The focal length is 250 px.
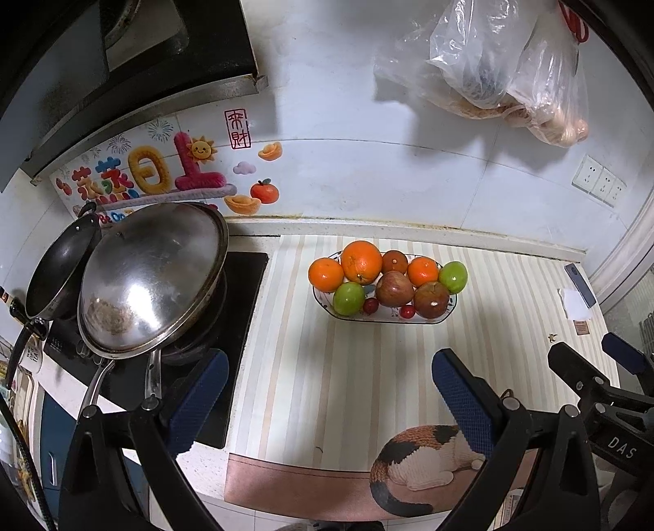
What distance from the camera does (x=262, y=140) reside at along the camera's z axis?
1.302ft

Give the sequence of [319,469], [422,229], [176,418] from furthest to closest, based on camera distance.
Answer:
[422,229] → [319,469] → [176,418]

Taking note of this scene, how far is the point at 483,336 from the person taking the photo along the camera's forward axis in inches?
16.48

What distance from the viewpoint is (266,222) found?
0.552 metres

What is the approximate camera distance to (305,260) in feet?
1.747

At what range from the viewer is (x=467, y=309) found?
456mm

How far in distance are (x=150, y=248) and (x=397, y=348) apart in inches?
17.19

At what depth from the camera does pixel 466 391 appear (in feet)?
0.252

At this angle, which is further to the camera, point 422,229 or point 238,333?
point 422,229

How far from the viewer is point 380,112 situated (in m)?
0.343

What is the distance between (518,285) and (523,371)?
0.219 m

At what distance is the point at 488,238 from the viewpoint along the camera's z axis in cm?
53.1

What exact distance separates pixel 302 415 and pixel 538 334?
526 millimetres

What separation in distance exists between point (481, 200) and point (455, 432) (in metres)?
0.465

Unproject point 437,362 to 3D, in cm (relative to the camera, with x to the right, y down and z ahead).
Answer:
(5.0, 4.0, 10.4)

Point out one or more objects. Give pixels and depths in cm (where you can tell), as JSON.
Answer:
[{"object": "black pan", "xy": [61, 278]}, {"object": "patterned white plate", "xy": [323, 300], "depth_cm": 44.9}, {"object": "steel lid", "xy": [151, 278], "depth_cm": 28.9}]

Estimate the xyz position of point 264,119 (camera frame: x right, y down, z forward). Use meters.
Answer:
(-0.113, -0.274, 0.363)

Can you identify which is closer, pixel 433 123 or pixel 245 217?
pixel 433 123
